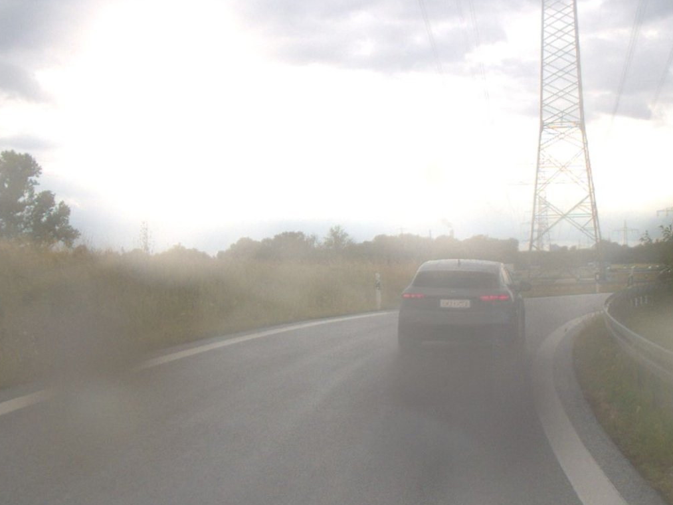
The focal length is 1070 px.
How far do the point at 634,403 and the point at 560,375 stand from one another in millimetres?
4463

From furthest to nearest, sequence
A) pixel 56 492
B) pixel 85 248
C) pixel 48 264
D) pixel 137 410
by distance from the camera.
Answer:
pixel 85 248
pixel 48 264
pixel 137 410
pixel 56 492

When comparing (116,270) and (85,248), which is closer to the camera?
(116,270)

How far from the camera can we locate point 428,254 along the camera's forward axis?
14.4 m

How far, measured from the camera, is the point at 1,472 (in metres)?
7.45

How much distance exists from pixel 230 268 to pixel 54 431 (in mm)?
27254

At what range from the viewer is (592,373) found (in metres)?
12.7

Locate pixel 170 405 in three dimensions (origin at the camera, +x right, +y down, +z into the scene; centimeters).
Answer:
(-162, 143, 1057)

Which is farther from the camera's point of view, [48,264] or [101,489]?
[48,264]

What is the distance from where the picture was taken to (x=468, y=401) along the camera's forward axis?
38.4ft

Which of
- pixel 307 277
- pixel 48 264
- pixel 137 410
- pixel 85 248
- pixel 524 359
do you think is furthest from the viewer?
pixel 307 277

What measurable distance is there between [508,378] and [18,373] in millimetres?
6361

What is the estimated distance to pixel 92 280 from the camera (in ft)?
88.1

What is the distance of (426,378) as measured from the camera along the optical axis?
14284 mm

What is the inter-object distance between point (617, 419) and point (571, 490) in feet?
9.63

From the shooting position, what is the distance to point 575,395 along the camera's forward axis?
1274cm

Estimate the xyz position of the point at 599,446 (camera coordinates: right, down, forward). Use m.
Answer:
(2.22, 1.56, 8.98)

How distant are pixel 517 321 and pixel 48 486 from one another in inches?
335

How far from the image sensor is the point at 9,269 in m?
24.1

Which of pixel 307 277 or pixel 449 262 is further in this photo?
pixel 307 277

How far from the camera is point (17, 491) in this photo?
6802 mm

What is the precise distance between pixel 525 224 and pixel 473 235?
0.81 meters

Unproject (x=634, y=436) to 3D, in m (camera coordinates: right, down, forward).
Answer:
(2.58, 1.52, 9.18)
